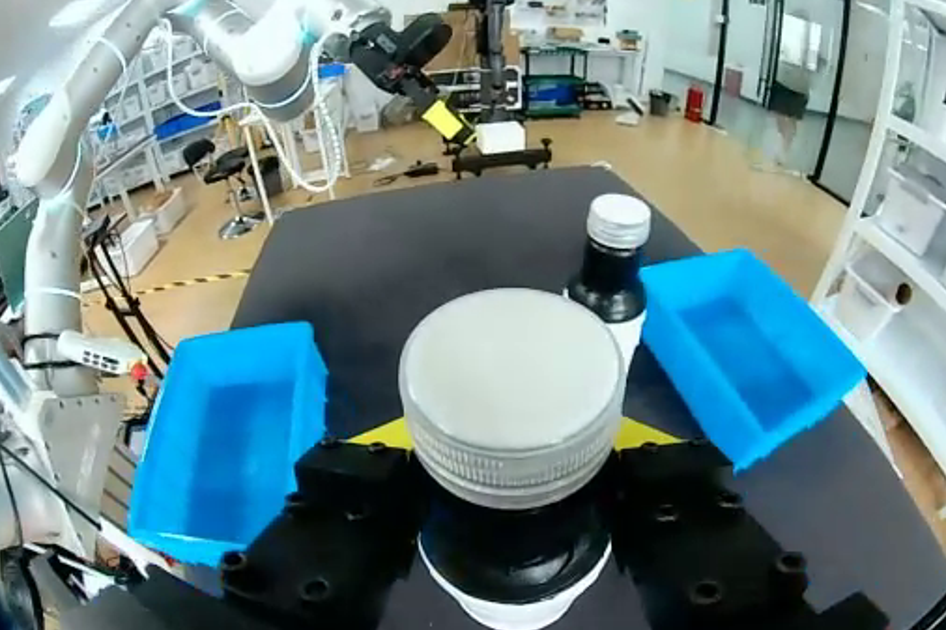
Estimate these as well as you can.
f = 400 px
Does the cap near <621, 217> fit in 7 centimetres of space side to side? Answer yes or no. Yes.
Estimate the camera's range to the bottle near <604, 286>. 26.3 centimetres.
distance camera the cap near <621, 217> 23.8 centimetres.
